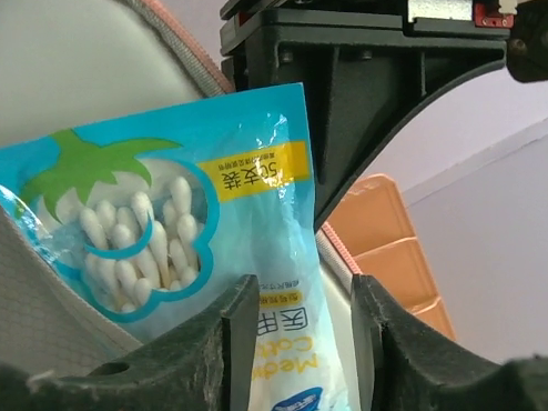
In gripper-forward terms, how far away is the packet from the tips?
approximately 0.9cm
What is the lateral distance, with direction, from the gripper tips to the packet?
left by 4.5cm
